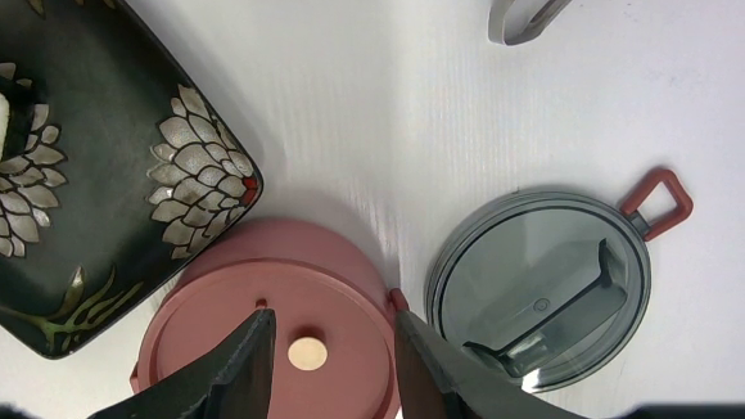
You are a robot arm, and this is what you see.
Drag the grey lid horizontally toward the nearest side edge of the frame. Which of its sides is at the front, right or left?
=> right
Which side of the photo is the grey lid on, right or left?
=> right
